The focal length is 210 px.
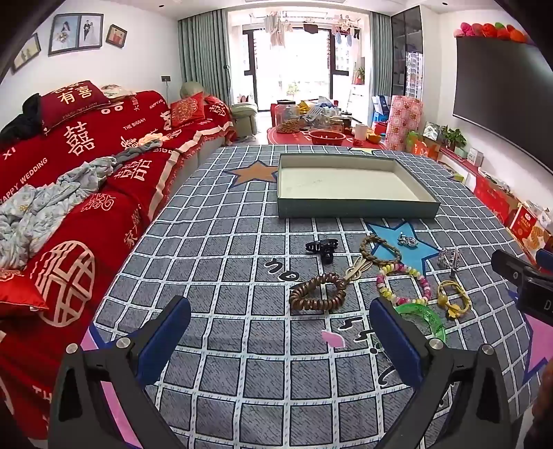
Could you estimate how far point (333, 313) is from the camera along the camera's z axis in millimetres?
202

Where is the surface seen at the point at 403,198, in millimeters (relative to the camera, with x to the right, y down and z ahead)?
(247, -76, 367)

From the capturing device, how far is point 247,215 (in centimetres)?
33.9

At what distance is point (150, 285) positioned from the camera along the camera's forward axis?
0.766ft

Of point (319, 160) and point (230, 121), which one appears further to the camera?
point (230, 121)

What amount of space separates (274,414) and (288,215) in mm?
264

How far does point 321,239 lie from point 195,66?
3.729 m

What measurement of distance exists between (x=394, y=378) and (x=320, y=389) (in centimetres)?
6.9

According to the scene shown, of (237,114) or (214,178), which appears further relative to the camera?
(237,114)

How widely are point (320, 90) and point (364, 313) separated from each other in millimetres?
5071

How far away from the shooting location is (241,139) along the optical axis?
2.594 metres

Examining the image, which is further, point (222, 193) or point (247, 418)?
point (222, 193)

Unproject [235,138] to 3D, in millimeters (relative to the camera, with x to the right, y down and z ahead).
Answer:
(-543, -1215, 2415)

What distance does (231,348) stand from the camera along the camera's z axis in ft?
0.574

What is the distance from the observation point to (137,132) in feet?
4.510

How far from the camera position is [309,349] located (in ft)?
0.568

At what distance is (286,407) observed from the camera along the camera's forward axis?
13.1 centimetres
